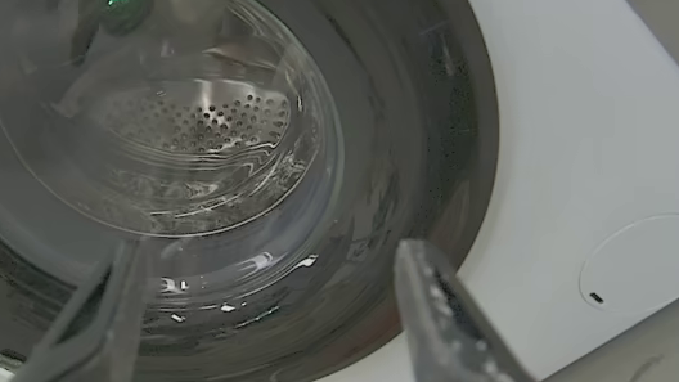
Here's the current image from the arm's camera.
<question>Identify whichever of the surface at (57, 257) and the surface at (302, 1) lies farther from the camera. Answer in a sentence.</question>
<answer>Given the surface at (57, 257) and the surface at (302, 1), the farther one from the lens is the surface at (57, 257).</answer>
<question>From this vantage point, how far off is the white Hisense washing machine seen at (597, 140)? Answer in a sentence.</question>
<answer>The photo places the white Hisense washing machine seen at (597, 140) at a depth of 50.4 cm.</answer>
<question>What distance is the surface at (664, 362) from the camera at? Answer in a sentence.</question>
<answer>The surface at (664, 362) has a depth from the camera of 61.3 cm.</answer>
<question>Which of the surface at (226, 282) and the surface at (612, 12) is the camera farther from? Answer in a sentence.</question>
<answer>From the camera's viewpoint, the farther of the surface at (226, 282) and the surface at (612, 12) is the surface at (226, 282).</answer>
<question>What is the distance between the camera and the surface at (327, 97)? Answer in a sentence.</question>
<answer>The surface at (327, 97) has a depth from the camera of 45.2 cm.</answer>
